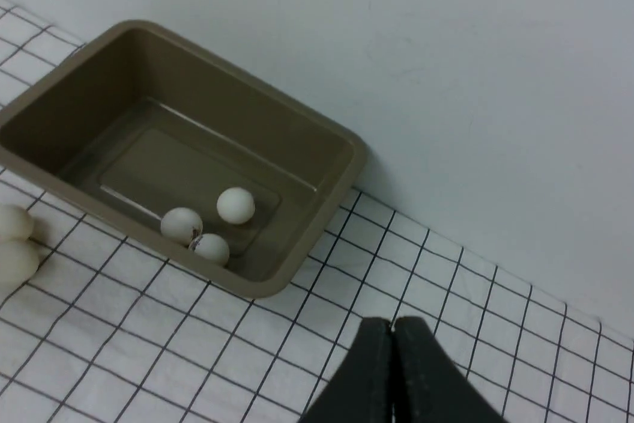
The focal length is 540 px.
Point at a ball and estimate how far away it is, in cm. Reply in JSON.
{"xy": [235, 205], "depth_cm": 57.0}
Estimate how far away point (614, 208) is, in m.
0.528
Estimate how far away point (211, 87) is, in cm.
60.0
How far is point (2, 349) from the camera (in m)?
0.473
